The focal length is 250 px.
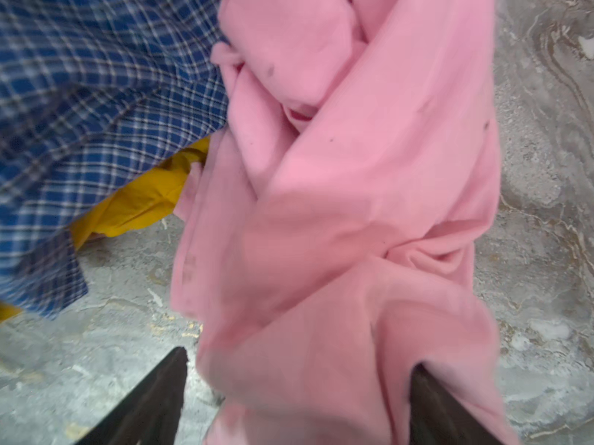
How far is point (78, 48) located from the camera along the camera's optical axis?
0.240ft

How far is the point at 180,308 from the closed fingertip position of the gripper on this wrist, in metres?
0.08

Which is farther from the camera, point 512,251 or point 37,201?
point 512,251

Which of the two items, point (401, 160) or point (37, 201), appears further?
point (401, 160)

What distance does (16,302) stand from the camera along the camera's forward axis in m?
0.09

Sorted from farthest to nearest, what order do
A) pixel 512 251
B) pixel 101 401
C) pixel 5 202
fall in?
pixel 512 251
pixel 101 401
pixel 5 202

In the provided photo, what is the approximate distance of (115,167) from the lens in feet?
0.28

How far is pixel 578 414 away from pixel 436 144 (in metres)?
0.26

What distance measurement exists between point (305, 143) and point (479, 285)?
0.596ft

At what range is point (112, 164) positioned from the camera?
0.278 ft

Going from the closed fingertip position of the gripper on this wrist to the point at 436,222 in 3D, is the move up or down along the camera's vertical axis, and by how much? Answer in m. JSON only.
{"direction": "up", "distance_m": 0.049}

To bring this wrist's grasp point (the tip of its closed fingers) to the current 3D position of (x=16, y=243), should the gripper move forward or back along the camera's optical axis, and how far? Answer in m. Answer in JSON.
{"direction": "back", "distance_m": 0.026}

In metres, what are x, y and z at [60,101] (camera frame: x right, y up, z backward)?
(-0.072, 0.035, -0.073)

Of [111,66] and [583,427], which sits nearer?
[111,66]

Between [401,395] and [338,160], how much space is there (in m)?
0.08

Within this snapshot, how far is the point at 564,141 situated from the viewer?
8.26 inches

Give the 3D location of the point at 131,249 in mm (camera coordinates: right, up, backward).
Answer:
(-100, -15, -146)

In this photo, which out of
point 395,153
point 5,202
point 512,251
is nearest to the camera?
point 5,202

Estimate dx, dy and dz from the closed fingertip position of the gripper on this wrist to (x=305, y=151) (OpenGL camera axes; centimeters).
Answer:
(0.8, 7.5, -0.2)

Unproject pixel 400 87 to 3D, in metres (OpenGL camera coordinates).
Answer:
(0.040, 0.049, -0.098)

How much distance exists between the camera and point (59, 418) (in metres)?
0.14

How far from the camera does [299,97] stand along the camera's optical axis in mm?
99

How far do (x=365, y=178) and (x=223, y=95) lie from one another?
77 mm

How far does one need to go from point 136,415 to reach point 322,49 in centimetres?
12.4

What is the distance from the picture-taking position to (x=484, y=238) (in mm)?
195

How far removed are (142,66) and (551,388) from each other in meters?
0.33

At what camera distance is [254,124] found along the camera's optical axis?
0.365 ft
